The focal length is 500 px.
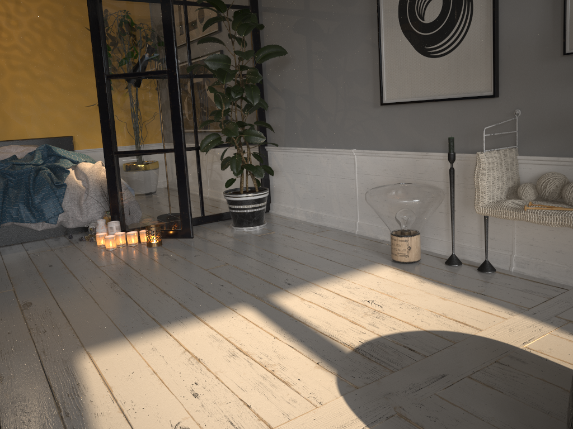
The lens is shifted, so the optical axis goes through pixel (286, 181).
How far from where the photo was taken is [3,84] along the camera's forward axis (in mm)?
5555

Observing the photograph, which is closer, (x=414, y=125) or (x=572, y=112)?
(x=572, y=112)

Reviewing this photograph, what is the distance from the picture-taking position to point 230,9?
13.5 ft

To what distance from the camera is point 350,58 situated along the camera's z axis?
11.0 feet

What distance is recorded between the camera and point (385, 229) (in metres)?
3.27

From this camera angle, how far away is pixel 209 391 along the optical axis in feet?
5.20

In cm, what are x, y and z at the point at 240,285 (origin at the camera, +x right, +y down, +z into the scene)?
(-24, 54, 256)

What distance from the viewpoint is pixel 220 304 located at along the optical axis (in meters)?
2.32

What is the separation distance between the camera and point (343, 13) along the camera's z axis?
11.0 ft

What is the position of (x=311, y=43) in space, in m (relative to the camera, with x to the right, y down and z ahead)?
(0.19, -1.03, 3.71)

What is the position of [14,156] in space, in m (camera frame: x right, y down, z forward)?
(-2.44, -0.22, 4.45)

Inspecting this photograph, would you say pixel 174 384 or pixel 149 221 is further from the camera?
pixel 149 221

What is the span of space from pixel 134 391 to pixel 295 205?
265cm

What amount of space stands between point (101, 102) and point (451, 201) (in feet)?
8.28

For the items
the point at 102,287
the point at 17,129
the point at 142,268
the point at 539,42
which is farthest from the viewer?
the point at 17,129

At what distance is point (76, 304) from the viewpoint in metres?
2.44

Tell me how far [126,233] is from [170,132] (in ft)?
2.57

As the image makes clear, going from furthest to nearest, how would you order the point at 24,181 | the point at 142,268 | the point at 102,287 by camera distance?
the point at 24,181 → the point at 142,268 → the point at 102,287

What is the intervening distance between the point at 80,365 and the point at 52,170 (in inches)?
110

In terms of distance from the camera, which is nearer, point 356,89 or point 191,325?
point 191,325

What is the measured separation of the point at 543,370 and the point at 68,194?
3472 millimetres

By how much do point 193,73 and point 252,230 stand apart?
4.44 ft

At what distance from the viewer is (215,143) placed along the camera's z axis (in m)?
3.56
